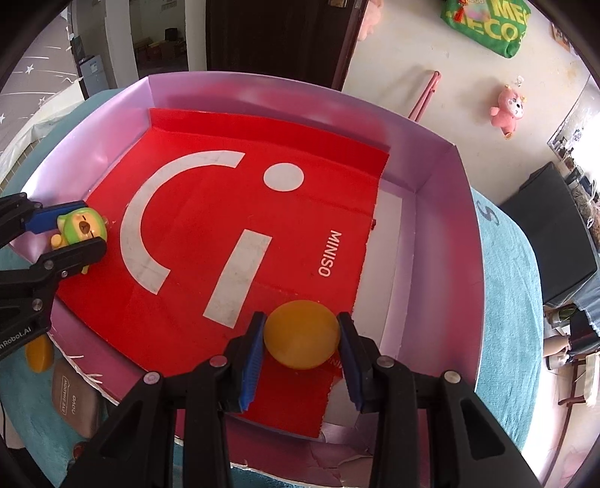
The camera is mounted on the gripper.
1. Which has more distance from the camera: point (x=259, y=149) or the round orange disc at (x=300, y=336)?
Point (x=259, y=149).
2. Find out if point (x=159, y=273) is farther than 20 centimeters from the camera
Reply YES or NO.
NO.
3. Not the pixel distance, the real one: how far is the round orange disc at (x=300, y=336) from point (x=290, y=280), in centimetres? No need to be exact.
4 centimeters.
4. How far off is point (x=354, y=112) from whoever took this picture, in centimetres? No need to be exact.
15 centimeters.
